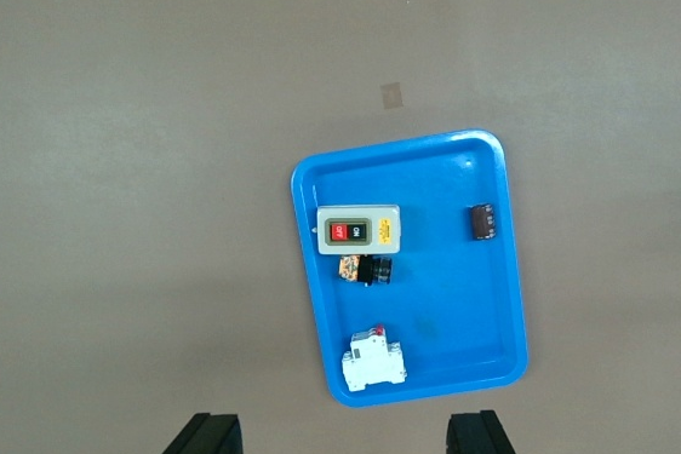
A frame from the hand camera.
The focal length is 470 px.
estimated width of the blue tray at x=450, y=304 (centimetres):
26
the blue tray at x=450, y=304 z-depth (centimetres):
63
